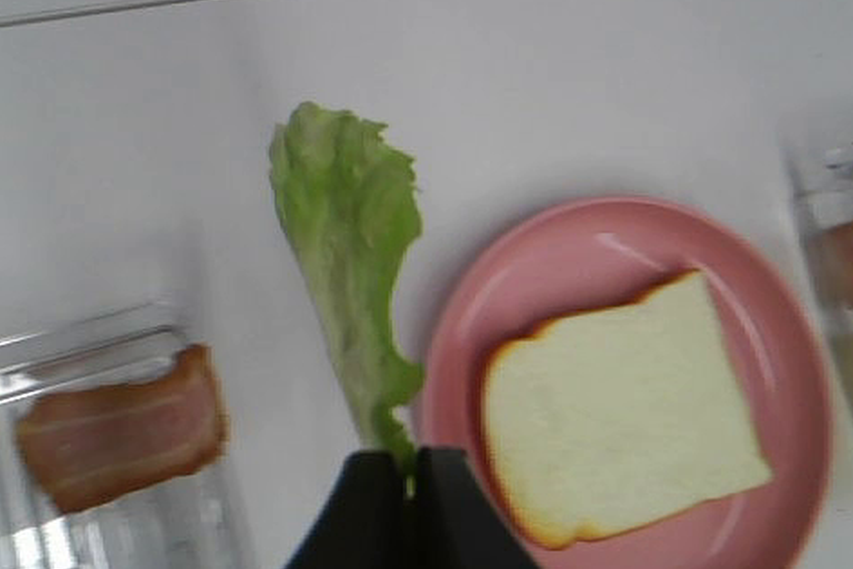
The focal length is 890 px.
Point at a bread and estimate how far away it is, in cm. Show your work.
Pixel: (617, 419)
Endpoints: (577, 315), (648, 521)
Span in pixels = sqrt((648 - 577)^2 + (521 - 315)^2) = 218 px
Physical span ≈ 9.9 cm
Depth = focal length * physical span / span in pixels = 890 * 9.9 / 218 = 40.4 cm
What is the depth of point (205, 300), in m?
0.402
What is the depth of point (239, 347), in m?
0.402
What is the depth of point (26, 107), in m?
0.397
